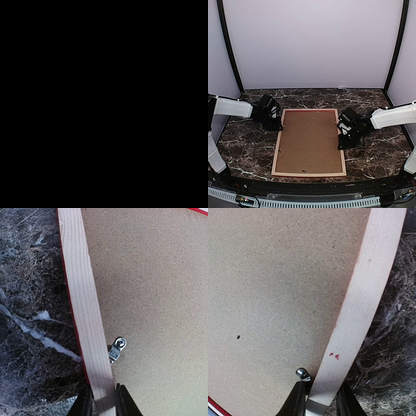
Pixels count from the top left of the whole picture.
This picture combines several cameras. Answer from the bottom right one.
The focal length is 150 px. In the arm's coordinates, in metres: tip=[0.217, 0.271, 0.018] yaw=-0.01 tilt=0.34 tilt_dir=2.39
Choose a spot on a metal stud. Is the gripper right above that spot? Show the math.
Metal stud: pixel (301, 372)
Spot straight below the gripper: (321, 386)
Gap right in the picture ~ -0.014 m
Gap up in the picture ~ 0.010 m
Picture right, in the arm's axes = (cos(yaw), sin(yaw)) = (cos(-0.01), sin(-0.01)) = (1.000, -0.010)
Picture up, in the arm's axes = (-sin(yaw), cos(yaw)) = (0.010, 1.000)
Move = gap right * picture right + gap up * picture up = -0.014 * (1.000, -0.010) + 0.010 * (0.010, 1.000) = (-0.014, 0.010) m
Goal = tip + move = (0.217, 0.271) + (-0.014, 0.010) = (0.203, 0.281) m
Distance to move = sqrt((-0.014)**2 + 0.010**2) = 0.017 m
Lined up (within 0.02 m)? 0.017 < 0.02, so yes
